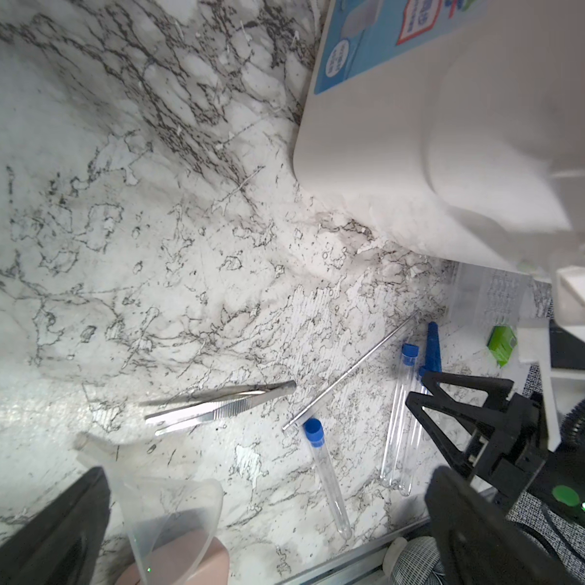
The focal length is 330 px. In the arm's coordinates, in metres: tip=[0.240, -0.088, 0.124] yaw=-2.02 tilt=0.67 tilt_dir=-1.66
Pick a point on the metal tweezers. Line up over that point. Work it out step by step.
Metal tweezers: pixel (248, 397)
Spot straight below the gripper: (139, 353)
Gap right in the picture ≈ 0.072 m
Gap up in the picture ≈ -0.048 m
Picture right, in the arm's axes = (cos(yaw), sin(yaw)) = (cos(-2.02), sin(-2.02)) = (-0.434, -0.901)
Picture up, in the arm's axes = (-sin(yaw), cos(yaw)) = (0.901, -0.434)
Move = gap right × picture right + gap up × picture up = 0.072 × (-0.434, -0.901) + (-0.048) × (0.901, -0.434) = (-0.074, -0.044) m
Goal = tip + move = (0.240, -0.088) + (-0.074, -0.044) = (0.166, -0.132) m
Length of the move = √((-0.074)² + (-0.044)²) = 0.086 m
Lined up before the move (within 0.02 m)? 0.086 ≥ 0.02, so no
